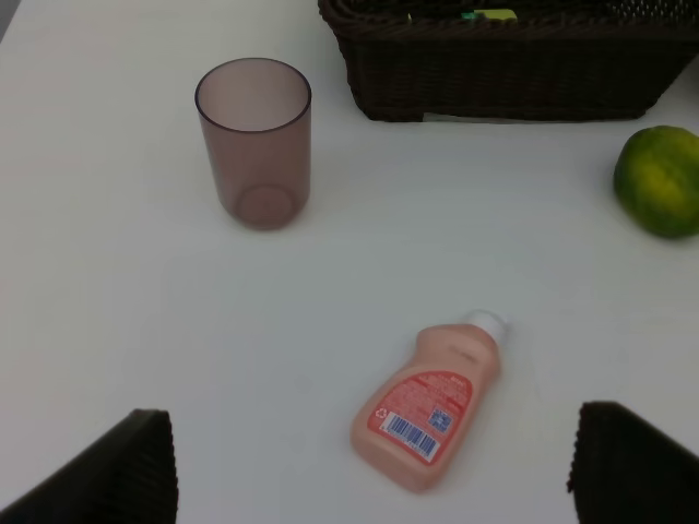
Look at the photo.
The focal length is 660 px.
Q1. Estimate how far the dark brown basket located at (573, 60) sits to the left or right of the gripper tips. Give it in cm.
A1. Right 15.4 centimeters.

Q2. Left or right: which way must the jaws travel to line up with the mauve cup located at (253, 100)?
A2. Left.

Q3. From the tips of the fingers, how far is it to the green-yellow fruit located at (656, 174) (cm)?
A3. About 39.4 centimeters.

